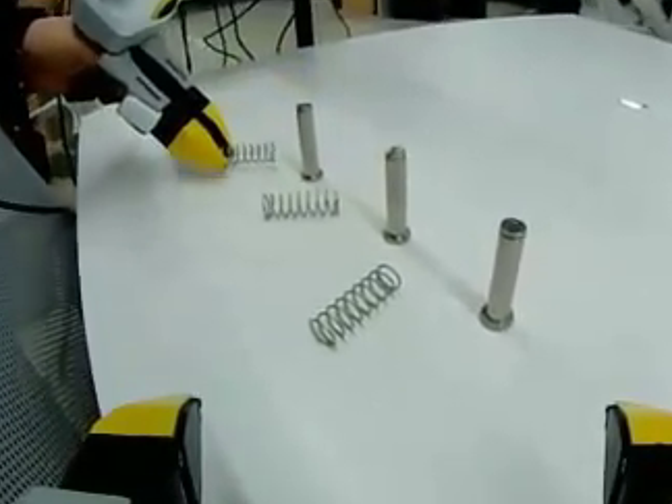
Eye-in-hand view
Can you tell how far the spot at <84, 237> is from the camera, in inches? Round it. 12
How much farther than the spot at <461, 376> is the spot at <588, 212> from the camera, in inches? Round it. 3
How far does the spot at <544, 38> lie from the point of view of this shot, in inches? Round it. 27
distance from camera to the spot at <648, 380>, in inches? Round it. 6
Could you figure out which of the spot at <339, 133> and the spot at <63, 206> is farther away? spot at <339, 133>
